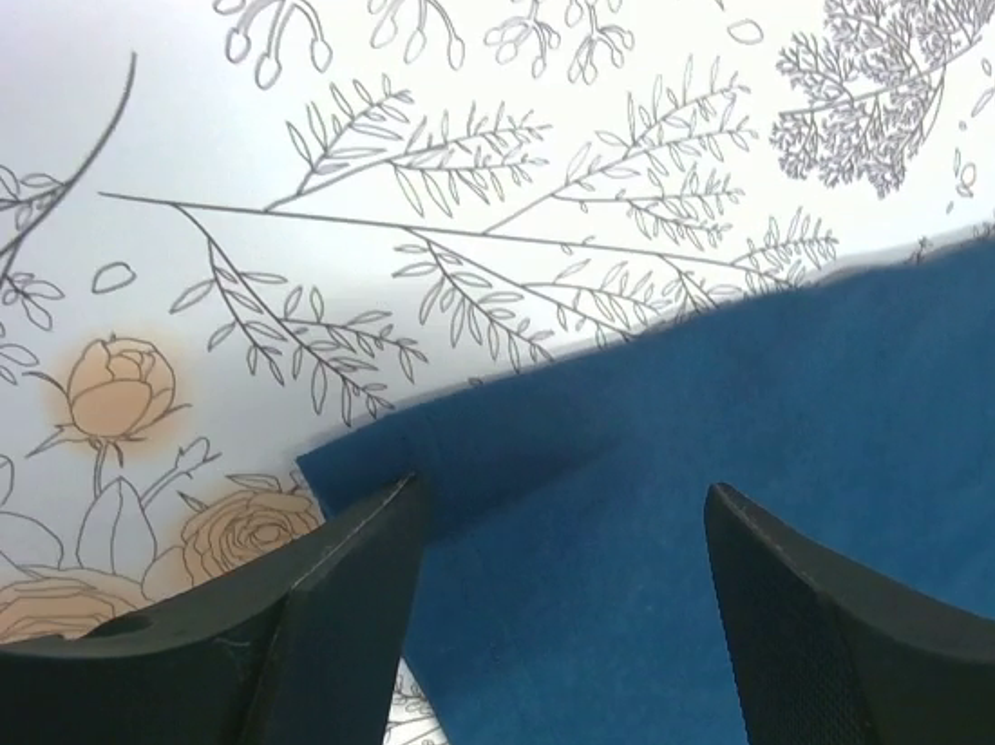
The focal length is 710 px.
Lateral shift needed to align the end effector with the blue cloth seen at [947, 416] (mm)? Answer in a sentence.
With respect to the gripper tips, the lateral displacement of the blue cloth is 121 mm right.

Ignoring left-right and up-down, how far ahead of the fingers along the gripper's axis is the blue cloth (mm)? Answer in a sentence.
Measured along the approach axis, the fingertips are short of the blue cloth by 58 mm.

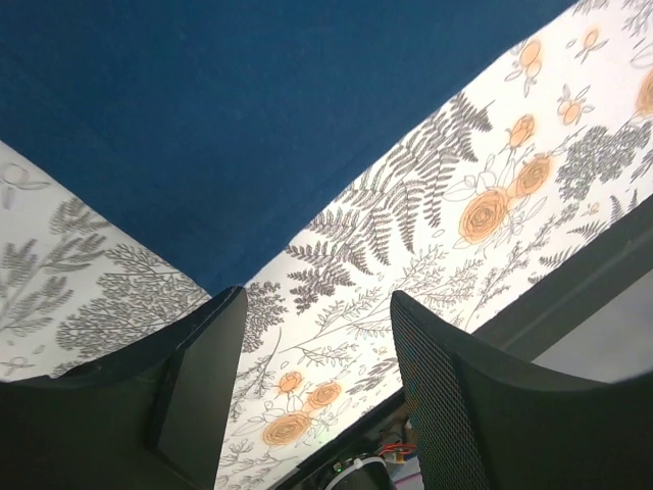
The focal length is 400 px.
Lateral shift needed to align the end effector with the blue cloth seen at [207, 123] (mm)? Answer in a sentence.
With respect to the gripper tips, the lateral displacement of the blue cloth is 44 mm left.

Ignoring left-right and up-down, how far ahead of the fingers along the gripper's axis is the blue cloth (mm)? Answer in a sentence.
Measured along the approach axis, the fingertips are short of the blue cloth by 62 mm.

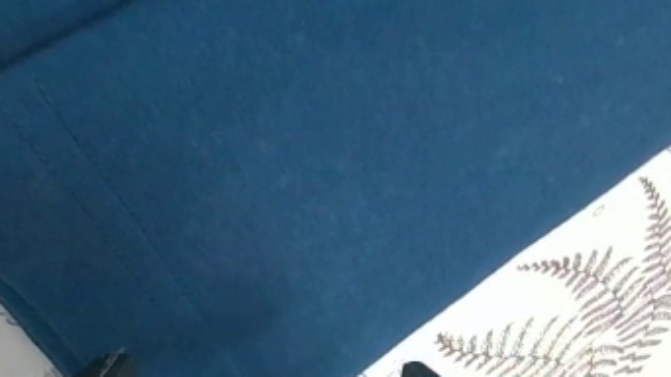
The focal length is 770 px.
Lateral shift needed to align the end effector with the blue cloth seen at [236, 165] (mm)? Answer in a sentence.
With respect to the gripper tips, the lateral displacement of the blue cloth is 5 mm left.

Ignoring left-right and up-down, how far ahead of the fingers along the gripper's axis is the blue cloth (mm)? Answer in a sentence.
Measured along the approach axis, the fingertips are short of the blue cloth by 34 mm.

